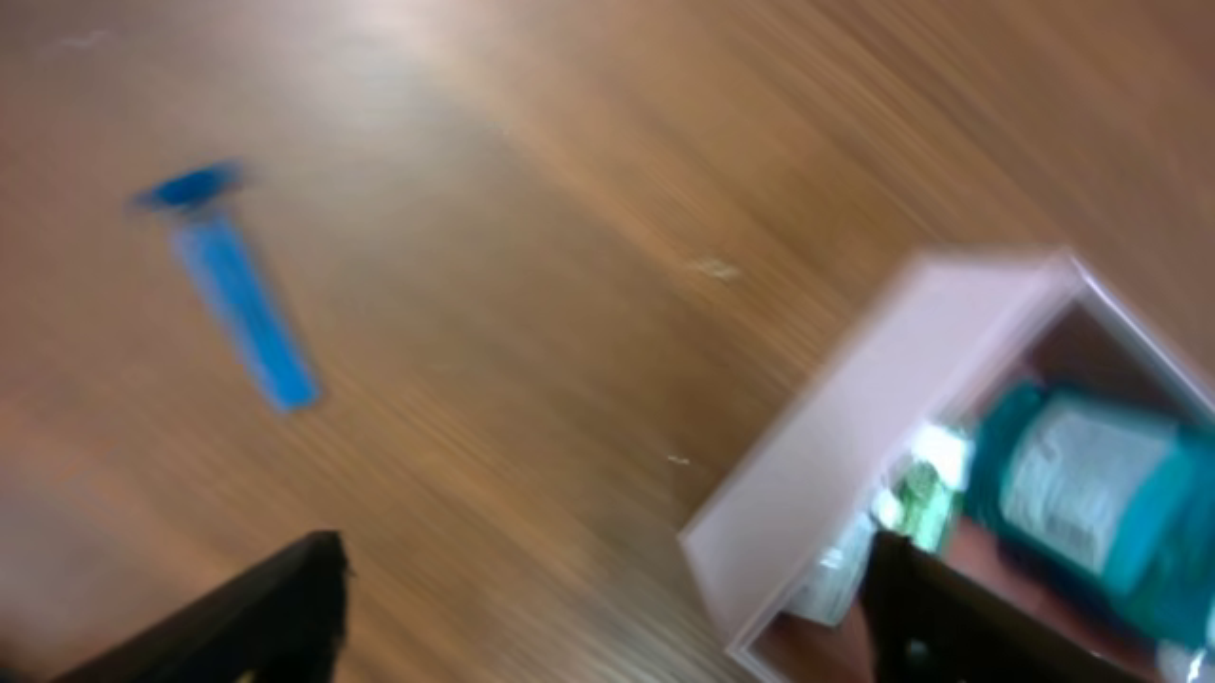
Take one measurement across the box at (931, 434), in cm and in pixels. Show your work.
Physical span ≈ 20.3 cm
Opposite edges: (702, 598), (1119, 300)
Span in pixels = √((1119 - 702)² + (598 - 300)²) = 513 px
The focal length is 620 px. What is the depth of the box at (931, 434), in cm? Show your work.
Depth = focal length · physical span / span in pixels = 620 · 20.3 / 513 = 24.5 cm
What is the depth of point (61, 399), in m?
0.287
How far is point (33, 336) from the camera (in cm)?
28.2
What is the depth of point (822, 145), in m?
0.301
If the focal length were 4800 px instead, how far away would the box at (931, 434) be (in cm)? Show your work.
Depth = focal length · physical span / span in pixels = 4800 · 20.3 / 513 = 189.9 cm
